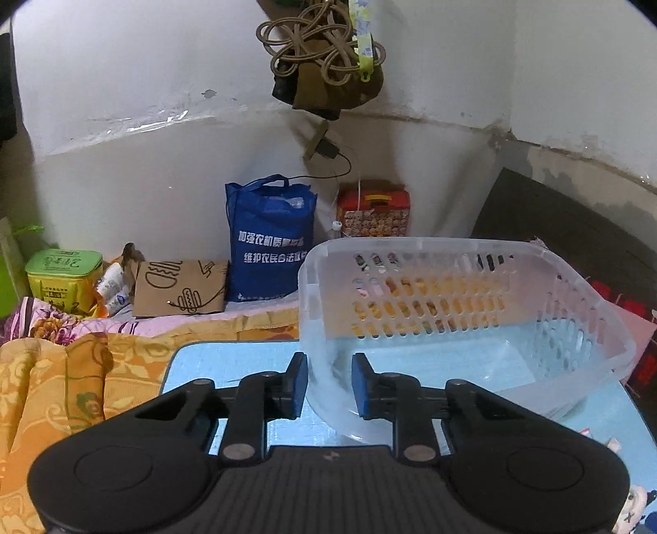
(1) How far does pixel (420, 303) sit from pixel (131, 239)? (in meters)
Solution: They're about 0.931m apart.
(2) Give me the depth of pixel (420, 303). (in meters)
Solution: Roughly 0.310m from the viewpoint.
(3) Camera distance of pixel (288, 325)? (in meters)
Solution: Estimated at 0.791m.
(4) I need to know: is pixel (285, 177) over 2m from the camera?
Solution: No
